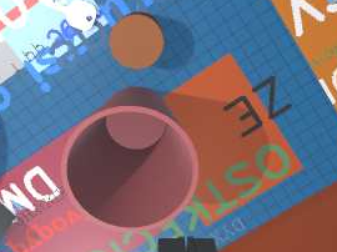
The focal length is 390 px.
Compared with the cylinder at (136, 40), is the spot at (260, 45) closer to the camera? no
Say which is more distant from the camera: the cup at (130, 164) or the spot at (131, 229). cup at (130, 164)
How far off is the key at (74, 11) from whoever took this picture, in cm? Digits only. 26.4
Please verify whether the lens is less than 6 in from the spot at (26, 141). no
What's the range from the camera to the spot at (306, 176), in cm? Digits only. 31.5
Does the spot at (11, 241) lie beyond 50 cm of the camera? no
